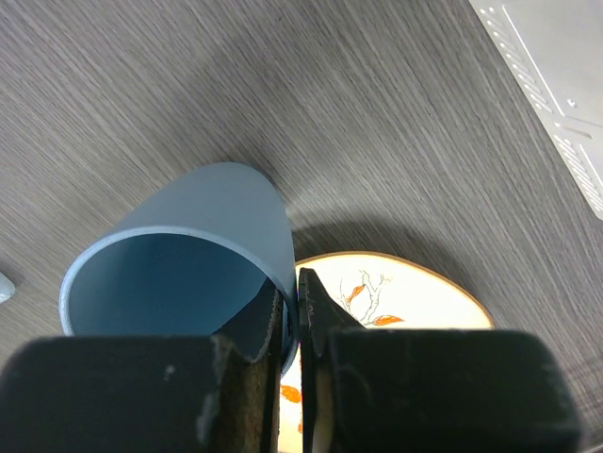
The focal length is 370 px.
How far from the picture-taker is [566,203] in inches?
8.87

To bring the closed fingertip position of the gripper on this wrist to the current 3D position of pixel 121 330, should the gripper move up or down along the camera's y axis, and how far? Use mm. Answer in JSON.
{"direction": "down", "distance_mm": 20}

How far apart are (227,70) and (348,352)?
18.3cm

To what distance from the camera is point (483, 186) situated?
22.0cm

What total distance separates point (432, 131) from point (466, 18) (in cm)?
5.6

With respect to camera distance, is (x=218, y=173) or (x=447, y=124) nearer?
(x=218, y=173)

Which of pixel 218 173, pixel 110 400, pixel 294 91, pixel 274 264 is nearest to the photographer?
pixel 110 400

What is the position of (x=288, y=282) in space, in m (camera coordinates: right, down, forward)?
(-0.004, 0.017, 0.120)

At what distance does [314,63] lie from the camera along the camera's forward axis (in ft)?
0.62

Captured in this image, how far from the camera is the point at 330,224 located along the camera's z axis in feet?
0.76

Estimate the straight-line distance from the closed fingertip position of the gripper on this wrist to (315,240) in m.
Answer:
0.09

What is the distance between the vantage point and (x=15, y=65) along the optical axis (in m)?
0.19

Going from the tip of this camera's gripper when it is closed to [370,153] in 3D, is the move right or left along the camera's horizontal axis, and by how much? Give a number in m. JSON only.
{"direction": "right", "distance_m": 0.042}

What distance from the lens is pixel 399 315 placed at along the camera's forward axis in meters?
0.25

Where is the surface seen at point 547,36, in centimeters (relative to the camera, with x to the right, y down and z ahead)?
(9.5, -7.4, 14.1)

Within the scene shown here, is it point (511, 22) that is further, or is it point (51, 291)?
point (51, 291)

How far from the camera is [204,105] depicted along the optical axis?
0.649ft

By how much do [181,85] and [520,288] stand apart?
25.3 centimetres

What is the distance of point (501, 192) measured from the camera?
8.75 inches

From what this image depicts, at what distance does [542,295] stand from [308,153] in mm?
195

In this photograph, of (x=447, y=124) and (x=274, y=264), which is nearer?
(x=274, y=264)

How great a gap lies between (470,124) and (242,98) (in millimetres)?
125

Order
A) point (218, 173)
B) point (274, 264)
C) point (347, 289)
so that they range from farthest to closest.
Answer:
point (347, 289)
point (218, 173)
point (274, 264)

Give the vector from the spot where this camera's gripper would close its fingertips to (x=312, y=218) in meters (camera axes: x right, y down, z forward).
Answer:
(0.009, -0.024, 0.080)

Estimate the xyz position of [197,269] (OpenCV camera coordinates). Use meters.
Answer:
(-0.051, 0.020, 0.180)

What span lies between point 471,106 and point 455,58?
0.03m

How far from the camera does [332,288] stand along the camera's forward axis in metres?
0.24
